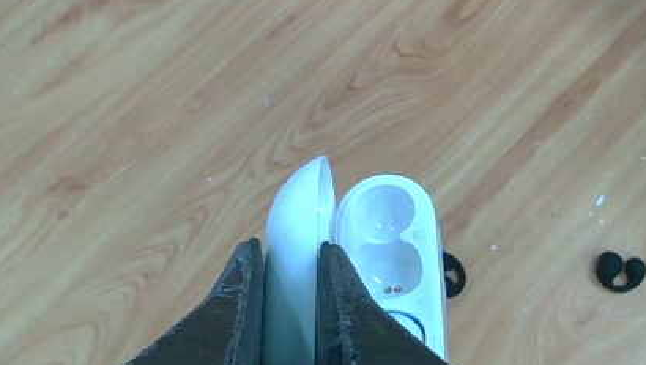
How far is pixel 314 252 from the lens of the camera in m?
0.140

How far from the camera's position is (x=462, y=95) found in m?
0.446

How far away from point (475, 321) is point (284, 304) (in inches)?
11.55

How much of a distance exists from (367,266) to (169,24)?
373 mm

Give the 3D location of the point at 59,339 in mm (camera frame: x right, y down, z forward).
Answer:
(-168, 100, 427)

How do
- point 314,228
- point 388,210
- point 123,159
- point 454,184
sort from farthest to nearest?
point 123,159 → point 454,184 → point 388,210 → point 314,228

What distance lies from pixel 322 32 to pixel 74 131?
185mm

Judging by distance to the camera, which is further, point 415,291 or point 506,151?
point 506,151

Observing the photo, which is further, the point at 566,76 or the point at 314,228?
the point at 566,76

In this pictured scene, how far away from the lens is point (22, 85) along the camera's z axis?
0.484 meters

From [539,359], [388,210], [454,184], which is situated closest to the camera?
[388,210]

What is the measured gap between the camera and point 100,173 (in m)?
0.457

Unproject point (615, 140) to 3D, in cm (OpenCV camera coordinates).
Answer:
(18.0, -2.6, 42.6)

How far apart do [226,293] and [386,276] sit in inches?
2.14

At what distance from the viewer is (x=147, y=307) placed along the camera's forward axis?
427mm

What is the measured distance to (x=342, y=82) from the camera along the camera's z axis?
1.501 feet

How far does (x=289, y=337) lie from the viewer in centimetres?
13.0

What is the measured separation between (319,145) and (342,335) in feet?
1.167

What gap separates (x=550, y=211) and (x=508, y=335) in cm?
8.0

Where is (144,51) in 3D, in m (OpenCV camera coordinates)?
(-0.128, -0.094, 0.481)

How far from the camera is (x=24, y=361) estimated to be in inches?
16.75

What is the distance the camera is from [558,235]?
413 millimetres

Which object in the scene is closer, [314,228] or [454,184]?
[314,228]
